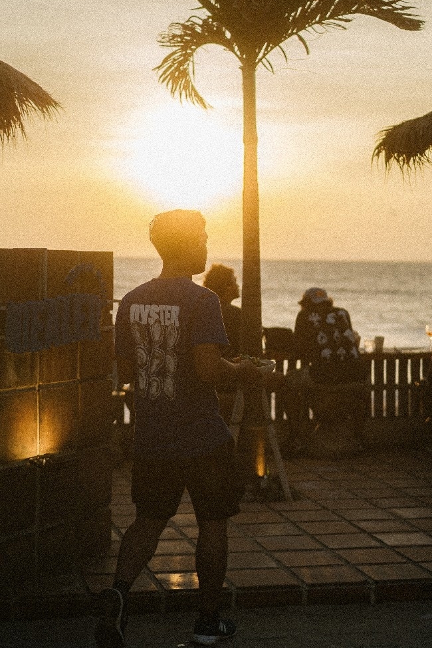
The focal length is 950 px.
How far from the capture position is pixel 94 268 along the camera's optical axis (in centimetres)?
555

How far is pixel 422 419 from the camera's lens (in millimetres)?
9823

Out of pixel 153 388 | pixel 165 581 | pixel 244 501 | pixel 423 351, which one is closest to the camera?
pixel 153 388

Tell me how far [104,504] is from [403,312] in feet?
215

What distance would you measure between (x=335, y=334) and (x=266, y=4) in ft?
10.7

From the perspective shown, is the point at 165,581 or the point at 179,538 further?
the point at 179,538

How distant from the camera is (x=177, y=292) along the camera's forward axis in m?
4.32

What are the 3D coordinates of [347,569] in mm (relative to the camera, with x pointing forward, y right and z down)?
(5477, 753, 1408)

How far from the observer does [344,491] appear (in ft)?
24.9

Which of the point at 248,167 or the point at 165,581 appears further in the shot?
the point at 248,167

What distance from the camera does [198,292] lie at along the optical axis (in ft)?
14.2

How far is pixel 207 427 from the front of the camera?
434 centimetres

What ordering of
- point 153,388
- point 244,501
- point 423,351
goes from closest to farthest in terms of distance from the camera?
point 153,388, point 244,501, point 423,351

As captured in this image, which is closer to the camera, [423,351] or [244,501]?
[244,501]

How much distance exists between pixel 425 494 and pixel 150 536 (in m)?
3.71

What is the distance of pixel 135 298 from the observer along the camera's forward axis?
4.40m

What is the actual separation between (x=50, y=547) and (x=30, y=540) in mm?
163

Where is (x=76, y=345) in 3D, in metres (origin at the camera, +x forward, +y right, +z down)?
(5.48, -0.81, 0.13)

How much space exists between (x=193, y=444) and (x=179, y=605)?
120cm

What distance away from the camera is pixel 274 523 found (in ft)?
21.5

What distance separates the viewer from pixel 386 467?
28.4 feet

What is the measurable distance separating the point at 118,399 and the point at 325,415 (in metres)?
2.01

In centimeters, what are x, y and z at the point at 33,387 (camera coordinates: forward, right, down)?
(518, -100, 34)
